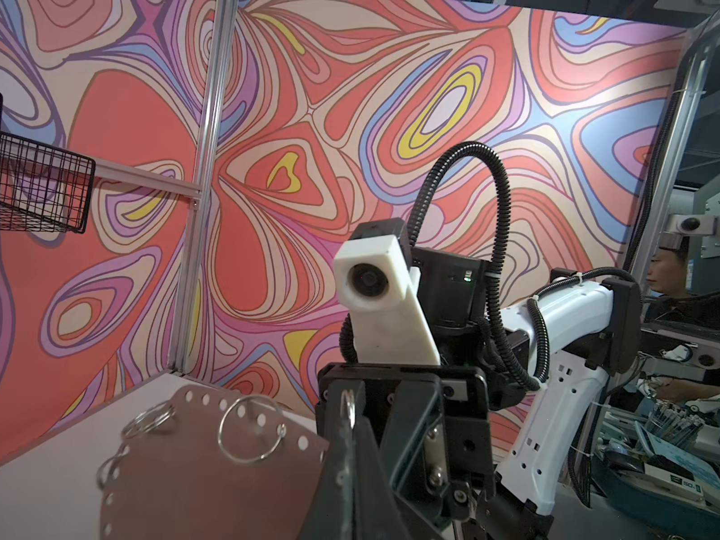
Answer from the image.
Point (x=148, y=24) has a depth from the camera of 22.9in.
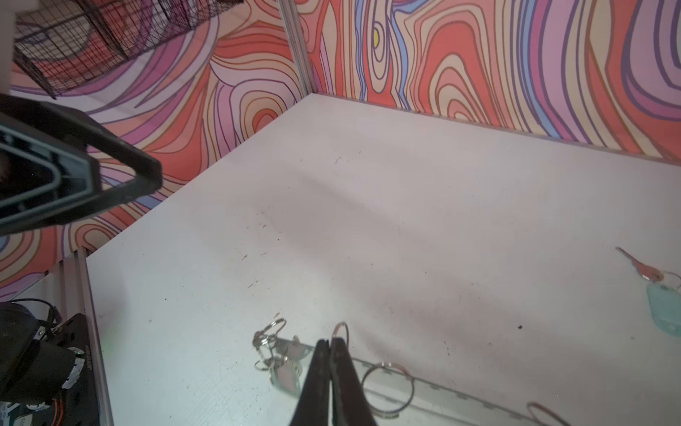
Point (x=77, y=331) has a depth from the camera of 14.3in.
